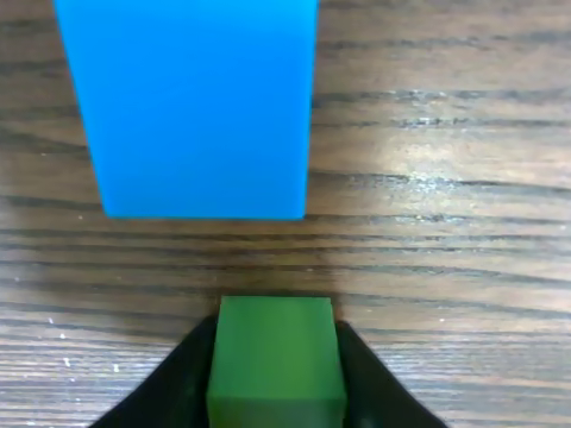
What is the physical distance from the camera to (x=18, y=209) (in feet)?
0.256

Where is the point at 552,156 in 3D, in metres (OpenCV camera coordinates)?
(0.051, -0.011, 0.077)

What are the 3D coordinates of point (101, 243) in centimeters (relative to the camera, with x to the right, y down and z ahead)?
(-4.0, 0.6, 8.3)

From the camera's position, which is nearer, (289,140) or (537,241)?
(289,140)

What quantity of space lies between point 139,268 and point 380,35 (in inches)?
2.66

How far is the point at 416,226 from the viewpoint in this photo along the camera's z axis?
0.084 m

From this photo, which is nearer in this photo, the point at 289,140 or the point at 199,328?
the point at 289,140

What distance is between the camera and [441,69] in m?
0.068

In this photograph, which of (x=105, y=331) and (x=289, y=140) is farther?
(x=105, y=331)

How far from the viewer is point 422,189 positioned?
3.11 inches

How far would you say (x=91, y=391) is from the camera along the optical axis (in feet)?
0.354

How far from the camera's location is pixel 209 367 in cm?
7.5

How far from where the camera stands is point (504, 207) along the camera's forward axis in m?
0.082

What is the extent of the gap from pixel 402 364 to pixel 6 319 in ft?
0.336

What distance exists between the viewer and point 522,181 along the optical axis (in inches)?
3.11

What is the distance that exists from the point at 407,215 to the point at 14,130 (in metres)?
0.078
